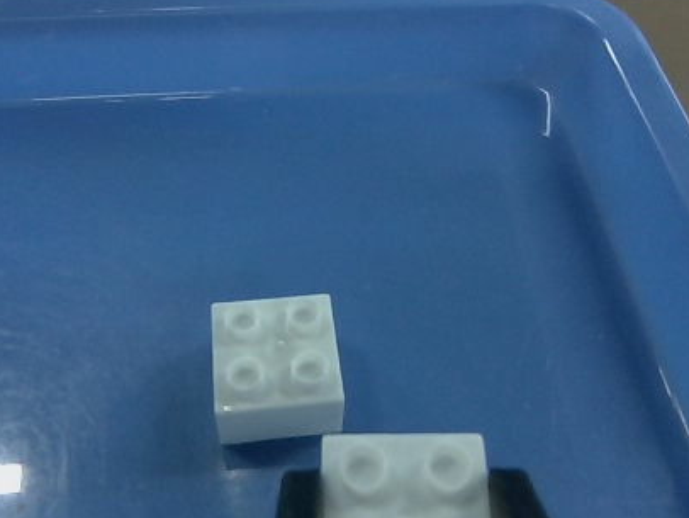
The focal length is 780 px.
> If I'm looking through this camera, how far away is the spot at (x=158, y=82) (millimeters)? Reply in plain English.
Close to 279 millimeters.
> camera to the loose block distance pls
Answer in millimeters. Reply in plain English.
Estimated at 198 millimeters.
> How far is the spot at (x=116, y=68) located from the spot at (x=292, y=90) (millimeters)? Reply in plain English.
Roughly 62 millimeters in a straight line.
